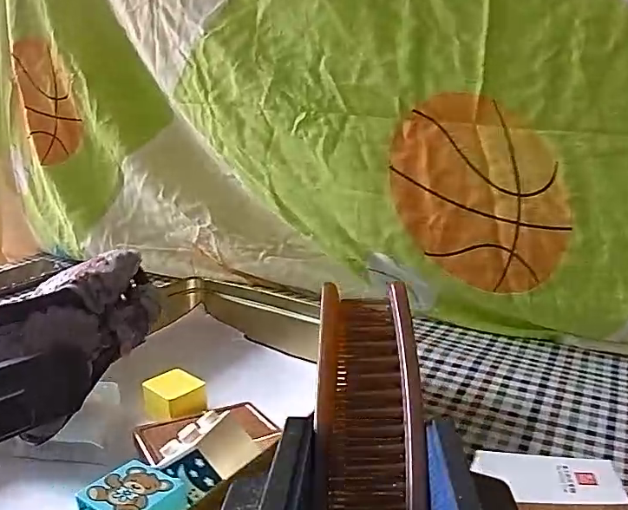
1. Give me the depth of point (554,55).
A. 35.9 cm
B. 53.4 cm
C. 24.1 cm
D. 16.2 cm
A.
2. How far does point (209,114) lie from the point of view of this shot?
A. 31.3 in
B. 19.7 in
B.
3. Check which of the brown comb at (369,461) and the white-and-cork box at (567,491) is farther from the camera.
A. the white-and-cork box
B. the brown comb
A.
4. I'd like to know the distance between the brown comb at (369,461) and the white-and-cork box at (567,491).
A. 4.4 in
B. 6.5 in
B.
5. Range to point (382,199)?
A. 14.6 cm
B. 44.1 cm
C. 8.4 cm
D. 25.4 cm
B.
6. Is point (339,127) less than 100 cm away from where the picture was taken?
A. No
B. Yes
B.
